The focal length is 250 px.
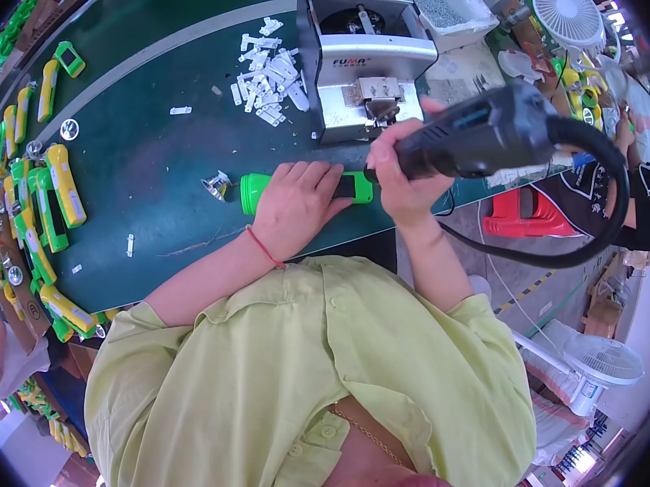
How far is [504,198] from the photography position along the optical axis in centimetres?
101.0

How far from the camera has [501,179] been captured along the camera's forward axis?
358 mm

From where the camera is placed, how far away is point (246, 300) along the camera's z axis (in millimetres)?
225

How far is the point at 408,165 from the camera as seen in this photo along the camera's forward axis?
0.184 meters

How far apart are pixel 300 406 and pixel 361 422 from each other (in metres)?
0.055

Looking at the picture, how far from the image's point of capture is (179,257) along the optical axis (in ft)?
1.059

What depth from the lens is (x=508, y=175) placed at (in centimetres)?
36.0

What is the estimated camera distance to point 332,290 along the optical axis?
0.812 feet

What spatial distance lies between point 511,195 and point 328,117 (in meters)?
1.200

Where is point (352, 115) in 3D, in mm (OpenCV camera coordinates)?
(30, -138, 244)

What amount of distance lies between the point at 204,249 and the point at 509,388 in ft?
1.338

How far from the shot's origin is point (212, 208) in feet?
1.036

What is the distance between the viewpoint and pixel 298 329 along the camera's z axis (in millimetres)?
193

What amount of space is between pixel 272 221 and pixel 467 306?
10.30 inches

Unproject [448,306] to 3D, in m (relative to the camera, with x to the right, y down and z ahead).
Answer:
(0.157, 0.080, 0.282)

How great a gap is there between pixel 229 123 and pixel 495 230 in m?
1.292

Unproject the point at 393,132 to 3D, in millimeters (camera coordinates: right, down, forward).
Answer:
(58, -92, 188)
